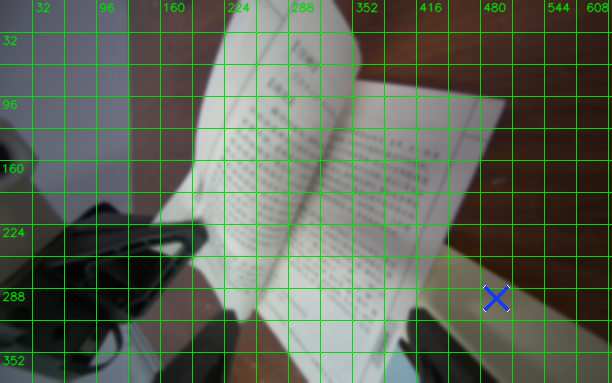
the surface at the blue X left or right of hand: right
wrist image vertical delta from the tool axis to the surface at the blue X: up by 0.5 centimetres
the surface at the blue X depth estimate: 9.7 centimetres
